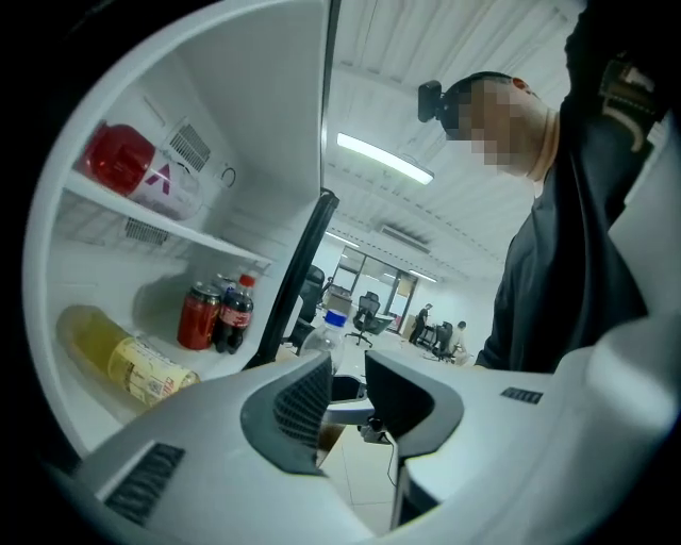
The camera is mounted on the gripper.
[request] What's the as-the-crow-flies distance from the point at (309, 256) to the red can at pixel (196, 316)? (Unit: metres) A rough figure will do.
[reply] It comes to 0.3m.
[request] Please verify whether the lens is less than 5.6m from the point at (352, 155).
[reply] Yes.
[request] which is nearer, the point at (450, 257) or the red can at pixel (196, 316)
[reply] The red can at pixel (196, 316) is the nearer one.
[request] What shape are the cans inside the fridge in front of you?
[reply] The cans are cylindrical.
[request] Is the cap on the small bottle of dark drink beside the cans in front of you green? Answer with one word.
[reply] Red
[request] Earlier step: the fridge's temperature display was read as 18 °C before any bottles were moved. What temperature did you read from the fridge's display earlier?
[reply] The fridge's display read 18 °C.
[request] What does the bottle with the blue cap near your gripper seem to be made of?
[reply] It seems to be made of clear plastic.
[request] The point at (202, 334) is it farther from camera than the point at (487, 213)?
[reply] No.
